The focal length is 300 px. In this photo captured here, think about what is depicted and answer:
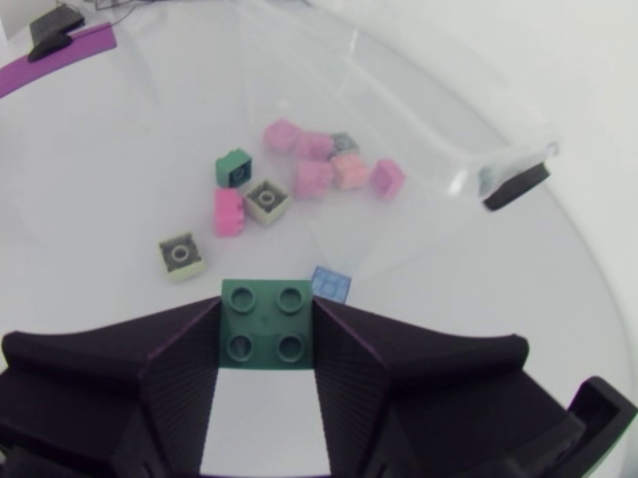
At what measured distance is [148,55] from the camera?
1.358 ft

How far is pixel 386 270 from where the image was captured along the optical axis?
0.281m

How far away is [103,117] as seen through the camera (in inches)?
12.20

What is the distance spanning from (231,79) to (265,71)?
0.209 m

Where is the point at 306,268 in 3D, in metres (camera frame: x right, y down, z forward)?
(-0.011, 0.026, 0.264)

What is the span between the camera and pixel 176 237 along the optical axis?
226 millimetres

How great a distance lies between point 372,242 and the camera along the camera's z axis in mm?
196

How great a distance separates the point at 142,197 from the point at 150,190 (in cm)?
1.1

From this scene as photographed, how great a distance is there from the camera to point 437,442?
1.30 inches

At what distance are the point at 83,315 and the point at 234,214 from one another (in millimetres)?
161

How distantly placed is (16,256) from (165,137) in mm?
225

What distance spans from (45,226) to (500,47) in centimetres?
73.7

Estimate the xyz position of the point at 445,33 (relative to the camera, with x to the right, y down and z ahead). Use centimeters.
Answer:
(28.1, -40.8, 47.6)

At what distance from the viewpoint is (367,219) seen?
19.2 centimetres

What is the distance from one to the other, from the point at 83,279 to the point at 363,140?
0.254 metres

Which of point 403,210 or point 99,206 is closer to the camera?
point 403,210

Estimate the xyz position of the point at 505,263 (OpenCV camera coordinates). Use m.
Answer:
(0.234, 0.033, 0.323)

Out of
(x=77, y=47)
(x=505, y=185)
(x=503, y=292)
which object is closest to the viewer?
(x=505, y=185)

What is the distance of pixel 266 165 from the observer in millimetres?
317

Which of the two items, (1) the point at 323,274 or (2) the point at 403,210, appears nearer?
(2) the point at 403,210

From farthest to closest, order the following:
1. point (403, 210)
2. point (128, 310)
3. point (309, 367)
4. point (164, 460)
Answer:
point (128, 310) → point (403, 210) → point (309, 367) → point (164, 460)

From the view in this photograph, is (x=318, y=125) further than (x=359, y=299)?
No

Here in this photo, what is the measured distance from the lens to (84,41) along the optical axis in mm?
428
